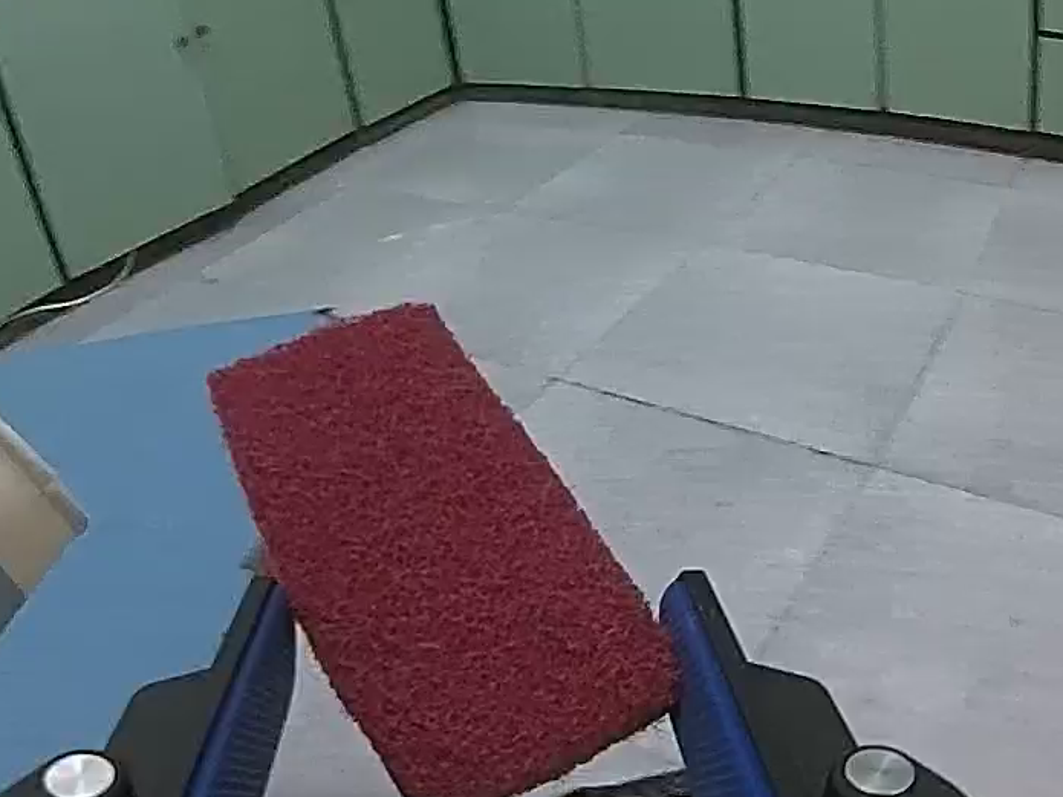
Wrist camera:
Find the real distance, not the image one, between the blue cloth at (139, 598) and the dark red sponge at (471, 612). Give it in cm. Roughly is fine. About 27 cm
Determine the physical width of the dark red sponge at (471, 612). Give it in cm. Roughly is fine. About 4 cm
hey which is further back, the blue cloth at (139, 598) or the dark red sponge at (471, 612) The blue cloth
